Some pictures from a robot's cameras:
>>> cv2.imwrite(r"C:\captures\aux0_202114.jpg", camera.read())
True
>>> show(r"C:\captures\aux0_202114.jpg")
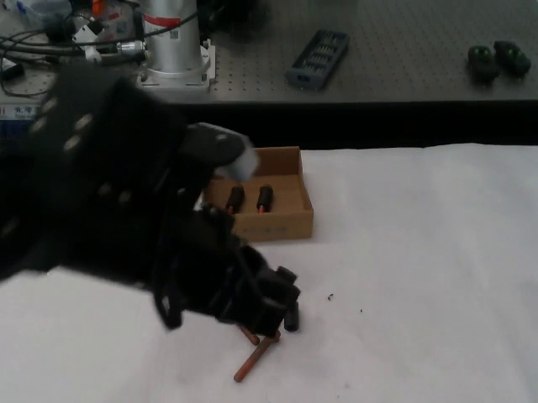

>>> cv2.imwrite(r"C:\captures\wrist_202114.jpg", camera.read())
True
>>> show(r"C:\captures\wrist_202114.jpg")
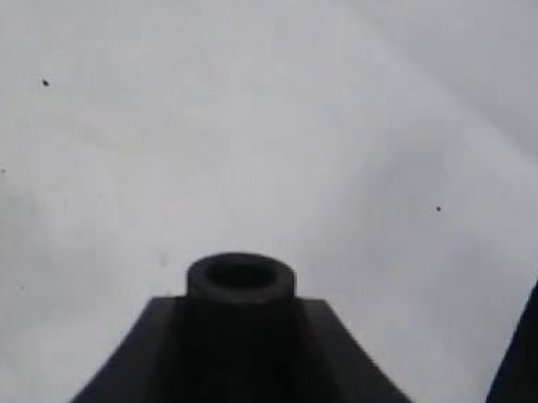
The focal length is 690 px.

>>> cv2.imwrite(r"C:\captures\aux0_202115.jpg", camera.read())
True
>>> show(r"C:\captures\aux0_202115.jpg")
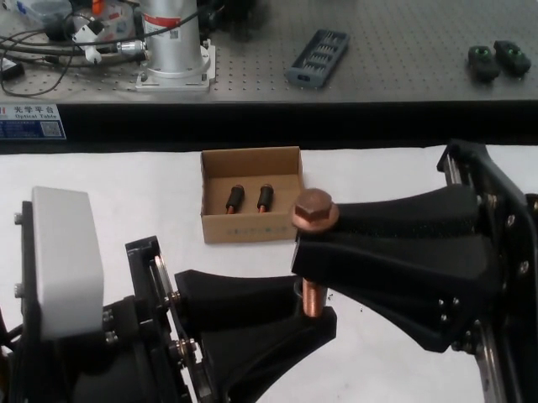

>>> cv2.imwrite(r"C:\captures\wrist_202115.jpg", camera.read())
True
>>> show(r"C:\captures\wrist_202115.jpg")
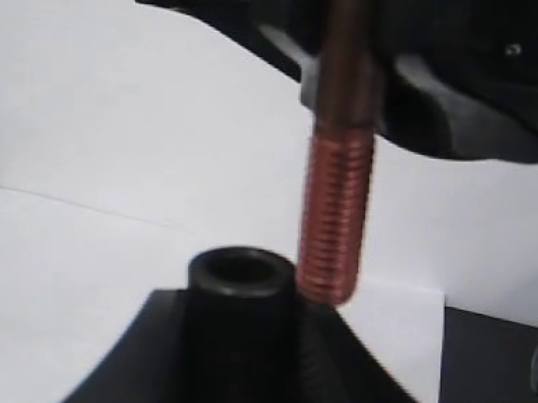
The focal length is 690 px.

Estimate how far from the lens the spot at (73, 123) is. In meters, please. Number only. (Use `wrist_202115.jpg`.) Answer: 0.754
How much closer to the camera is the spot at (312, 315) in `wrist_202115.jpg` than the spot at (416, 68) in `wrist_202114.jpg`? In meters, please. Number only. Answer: 0.293
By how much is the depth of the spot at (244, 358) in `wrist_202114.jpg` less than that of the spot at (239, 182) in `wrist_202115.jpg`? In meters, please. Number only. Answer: 0.625
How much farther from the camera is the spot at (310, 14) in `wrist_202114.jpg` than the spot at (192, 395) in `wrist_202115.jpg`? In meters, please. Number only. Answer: 0.277
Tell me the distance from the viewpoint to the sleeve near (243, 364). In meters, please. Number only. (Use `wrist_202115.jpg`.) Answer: 0.105
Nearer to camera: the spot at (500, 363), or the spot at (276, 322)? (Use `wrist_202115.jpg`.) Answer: spot at (276, 322)
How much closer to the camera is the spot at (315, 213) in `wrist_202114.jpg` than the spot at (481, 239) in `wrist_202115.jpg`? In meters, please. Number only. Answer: 0.382
